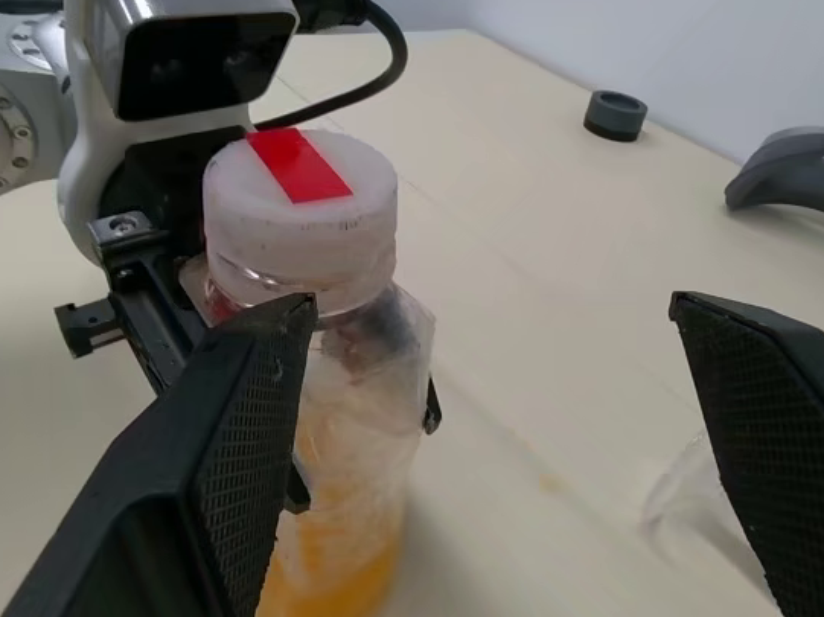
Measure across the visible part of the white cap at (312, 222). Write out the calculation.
True span ≈ 3.9 cm
Endpoints: (204, 222), (395, 222)
Span in the image = 395 - 204 = 191 px
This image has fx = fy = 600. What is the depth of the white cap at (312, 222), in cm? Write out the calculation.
Distance from the camera = focal length × true span / span in the image = 600 × 3.9 / 191 = 12.3 cm
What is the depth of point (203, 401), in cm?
6.6
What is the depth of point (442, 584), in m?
0.224
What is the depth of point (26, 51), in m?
0.187
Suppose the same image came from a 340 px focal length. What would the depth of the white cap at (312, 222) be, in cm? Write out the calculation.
Distance from the camera = focal length × true span / span in the image = 340 × 3.9 / 191 = 6.9 cm
